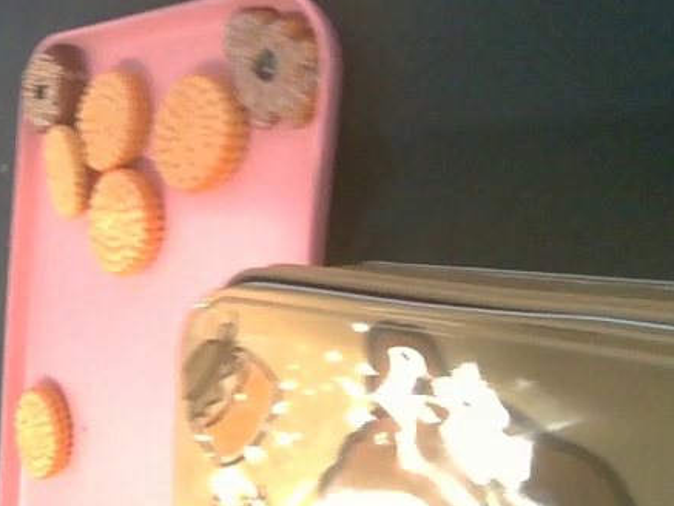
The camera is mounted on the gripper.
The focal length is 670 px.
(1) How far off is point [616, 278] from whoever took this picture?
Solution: roughly 176 mm
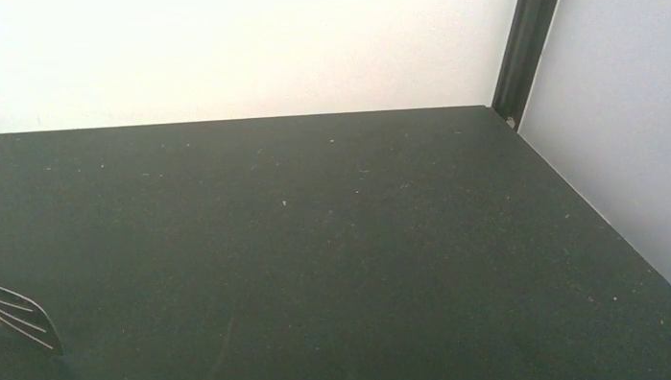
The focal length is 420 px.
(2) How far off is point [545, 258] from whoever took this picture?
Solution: roughly 292 mm
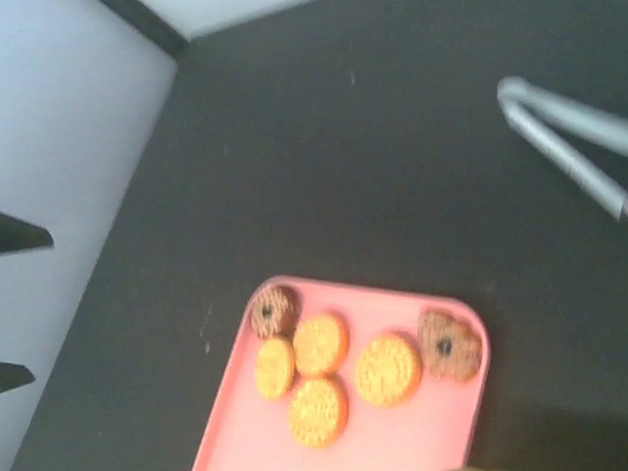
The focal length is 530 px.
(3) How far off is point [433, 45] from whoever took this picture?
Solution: roughly 451 mm
